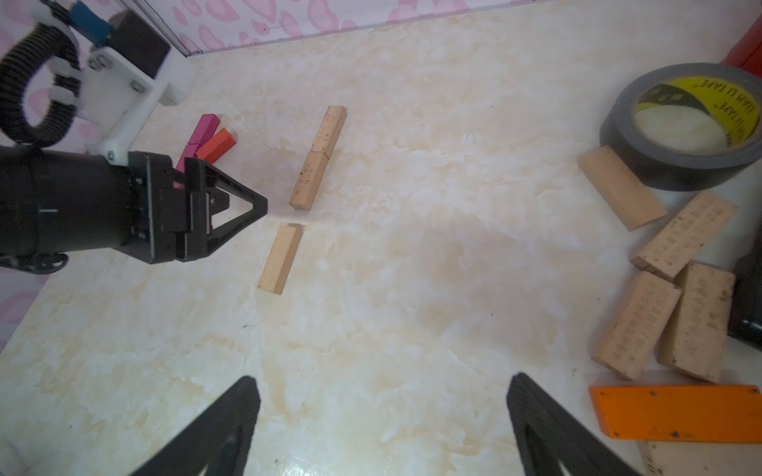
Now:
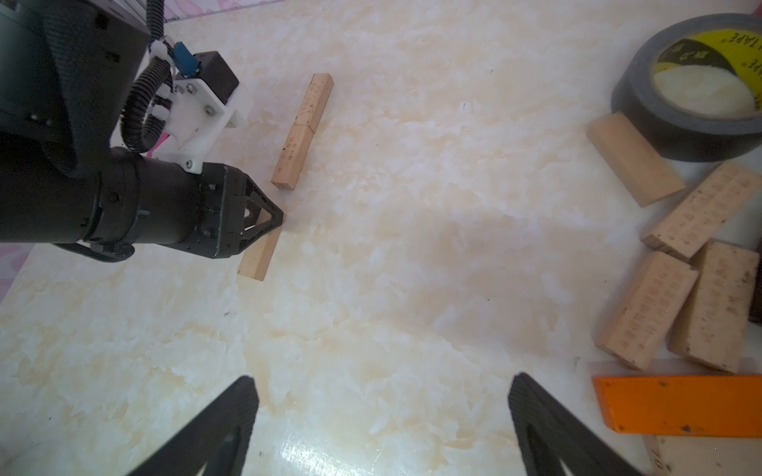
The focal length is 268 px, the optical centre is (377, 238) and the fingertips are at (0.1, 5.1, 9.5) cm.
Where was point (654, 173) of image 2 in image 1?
[639, 200]
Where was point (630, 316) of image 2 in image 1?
[621, 331]
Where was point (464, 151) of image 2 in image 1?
[468, 178]
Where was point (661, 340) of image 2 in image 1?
[650, 352]
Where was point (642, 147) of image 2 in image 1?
[628, 177]
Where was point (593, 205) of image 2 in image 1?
[586, 228]
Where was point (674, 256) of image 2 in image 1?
[659, 276]
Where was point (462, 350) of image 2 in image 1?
[468, 361]
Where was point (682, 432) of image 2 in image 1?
[671, 437]
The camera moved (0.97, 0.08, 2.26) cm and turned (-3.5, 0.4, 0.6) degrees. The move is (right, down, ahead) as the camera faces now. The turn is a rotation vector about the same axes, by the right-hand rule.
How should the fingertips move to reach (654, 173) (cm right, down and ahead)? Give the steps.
Same point in image 1: (639, 200)
Lens distortion: small
With the camera's turn undone = (639, 200) rotated by (3.5, -0.4, -0.6) degrees = (638, 181)
Parallax in x = 638 - 654 = -16 px
Pixels from centre = 638 - 377 = 261 px
Depth = (focal length * move right - pixels from centre * move ahead) / parallax = (268 * 0.97 - 261 * 2.26) / (-16) = (259.96 - 589.86) / (-16) = -329.9 / (-16) = 20.6 cm
Right of the camera: about 21.4 cm
Down from the camera: about -4.7 cm
From the fingertips = (right, down, depth) - fingertips = (21.4, -4.7, 20.6) - (0.1, 5.1, 9.5) = (21.3, -9.8, 11.1) cm
If I closed now, would that point be between the fingertips? no
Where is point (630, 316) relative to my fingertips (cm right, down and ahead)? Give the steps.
Same point in image 1: (621, 331)
Lens distortion: small
With the camera's turn undone = (621, 331) rotated by (3.5, -0.4, -0.6) degrees = (614, 310)
Parallax in x = 614 - 630 = -16 px
Pixels from centre = 614 - 377 = 237 px
Depth = (focal length * move right - pixels from centre * move ahead) / parallax = (268 * 0.97 - 237 * 2.26) / (-16) = (259.96 - 535.62) / (-16) = -275.66 / (-16) = 17.2 cm
Right of the camera: about 16.3 cm
Down from the camera: about 4.7 cm
From the fingertips = (right, down, depth) - fingertips = (16.3, 4.7, 17.2) - (0.1, 5.1, 9.5) = (16.2, -0.4, 7.7) cm
If I closed now, would that point be between the fingertips? no
